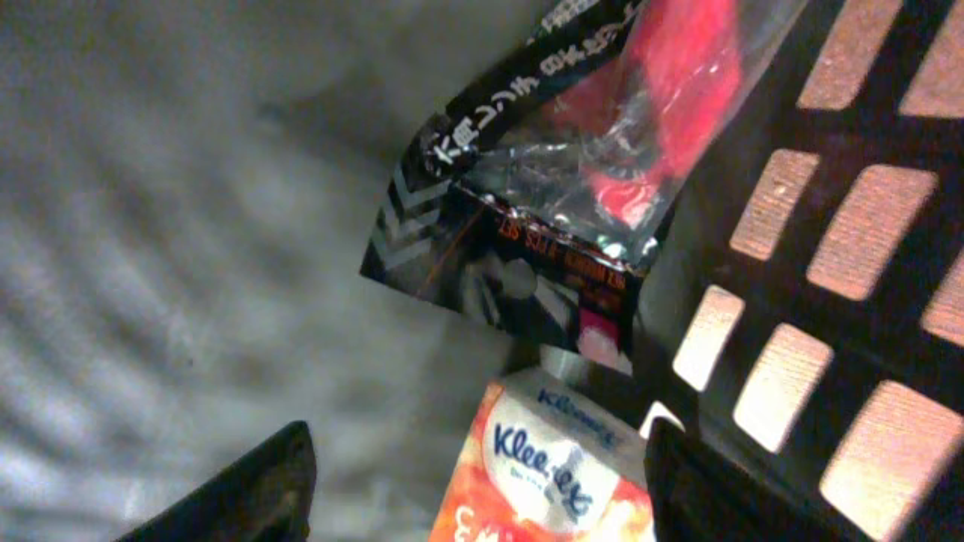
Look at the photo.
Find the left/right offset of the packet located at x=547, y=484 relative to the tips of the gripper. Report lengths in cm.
Right 1.7 cm.
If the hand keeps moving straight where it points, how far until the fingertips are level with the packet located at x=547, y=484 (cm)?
~1.3 cm.
